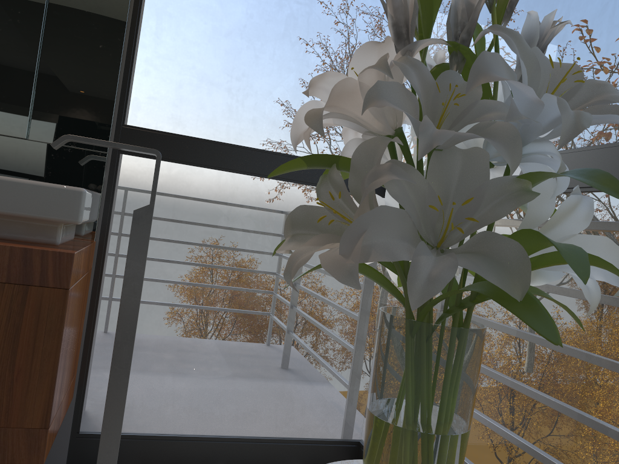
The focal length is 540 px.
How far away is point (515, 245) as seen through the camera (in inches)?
22.3

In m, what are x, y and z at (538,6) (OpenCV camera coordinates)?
(1.45, -1.39, 3.38)

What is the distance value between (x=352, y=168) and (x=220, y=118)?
12.2ft

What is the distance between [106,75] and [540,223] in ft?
4.61

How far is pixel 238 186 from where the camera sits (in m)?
4.23

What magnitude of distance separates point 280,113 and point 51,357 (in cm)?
344

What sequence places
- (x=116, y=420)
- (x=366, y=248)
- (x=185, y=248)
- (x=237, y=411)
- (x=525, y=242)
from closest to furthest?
(x=366, y=248)
(x=525, y=242)
(x=116, y=420)
(x=185, y=248)
(x=237, y=411)

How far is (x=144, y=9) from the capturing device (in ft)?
12.9

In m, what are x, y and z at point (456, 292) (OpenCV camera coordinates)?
(0.17, 0.07, 0.61)

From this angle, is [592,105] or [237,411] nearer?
[592,105]

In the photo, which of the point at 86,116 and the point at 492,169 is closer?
the point at 492,169

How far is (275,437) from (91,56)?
5.26 m

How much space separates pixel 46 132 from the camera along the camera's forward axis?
5.27ft

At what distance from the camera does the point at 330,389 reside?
7247mm

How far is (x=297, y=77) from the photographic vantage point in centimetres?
447

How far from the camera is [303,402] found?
268 inches

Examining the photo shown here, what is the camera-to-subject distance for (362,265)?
737mm

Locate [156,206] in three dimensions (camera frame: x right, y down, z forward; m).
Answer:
(-1.13, -0.15, 3.97)

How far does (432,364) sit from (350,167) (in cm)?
26

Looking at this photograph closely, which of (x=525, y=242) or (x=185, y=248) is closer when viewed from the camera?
(x=525, y=242)

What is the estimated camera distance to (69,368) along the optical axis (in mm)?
1424

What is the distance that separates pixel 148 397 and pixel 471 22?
614 cm

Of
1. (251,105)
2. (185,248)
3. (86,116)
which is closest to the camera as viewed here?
(86,116)
